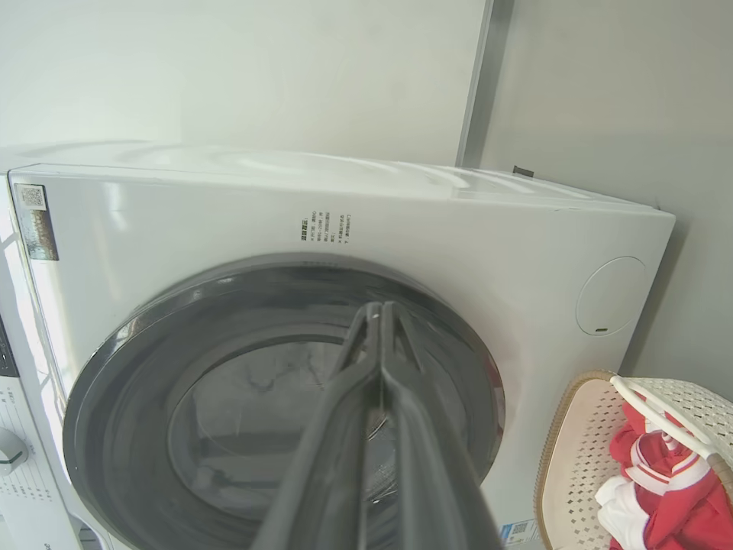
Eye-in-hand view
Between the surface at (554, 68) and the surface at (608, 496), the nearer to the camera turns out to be the surface at (608, 496).
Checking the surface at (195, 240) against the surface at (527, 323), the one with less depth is the surface at (195, 240).
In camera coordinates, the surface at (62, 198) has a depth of 34.4 cm.
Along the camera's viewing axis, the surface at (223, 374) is 42.7 cm out.
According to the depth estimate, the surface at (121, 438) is 40.1 cm from the camera.
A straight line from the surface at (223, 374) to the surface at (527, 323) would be 36.2 cm long.
